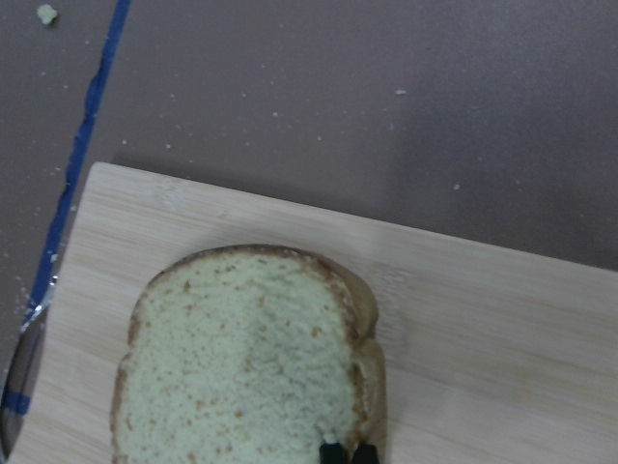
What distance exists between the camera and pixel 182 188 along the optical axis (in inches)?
8.44

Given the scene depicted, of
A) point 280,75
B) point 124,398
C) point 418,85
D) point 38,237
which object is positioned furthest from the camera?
point 38,237

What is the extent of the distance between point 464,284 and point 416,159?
0.201 ft

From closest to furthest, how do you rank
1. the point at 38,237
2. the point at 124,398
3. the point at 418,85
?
the point at 124,398
the point at 418,85
the point at 38,237

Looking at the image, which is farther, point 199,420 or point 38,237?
point 38,237

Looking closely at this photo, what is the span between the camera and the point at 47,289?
0.245m

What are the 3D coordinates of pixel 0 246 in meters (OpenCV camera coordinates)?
(-0.183, 0.010, 0.262)

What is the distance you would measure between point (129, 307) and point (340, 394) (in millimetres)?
118

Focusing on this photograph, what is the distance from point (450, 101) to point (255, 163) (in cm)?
9.7

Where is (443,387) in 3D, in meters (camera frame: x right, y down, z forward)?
(0.050, 0.059, 0.169)

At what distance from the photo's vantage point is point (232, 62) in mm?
237

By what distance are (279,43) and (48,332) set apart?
0.187 metres

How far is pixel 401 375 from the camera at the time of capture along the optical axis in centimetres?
17.3

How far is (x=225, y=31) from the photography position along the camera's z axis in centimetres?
24.2

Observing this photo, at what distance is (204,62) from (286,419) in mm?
187

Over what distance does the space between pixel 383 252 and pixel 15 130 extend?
0.241m

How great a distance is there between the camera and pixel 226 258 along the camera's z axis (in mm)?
174

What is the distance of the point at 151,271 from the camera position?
21.2 centimetres

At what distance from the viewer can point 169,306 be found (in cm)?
17.8

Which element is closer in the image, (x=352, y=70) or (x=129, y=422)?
(x=129, y=422)

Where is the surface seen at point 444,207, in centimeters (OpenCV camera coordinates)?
(5.8, -1.0, 19.4)

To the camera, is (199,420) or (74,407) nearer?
(199,420)

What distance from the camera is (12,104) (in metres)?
0.278
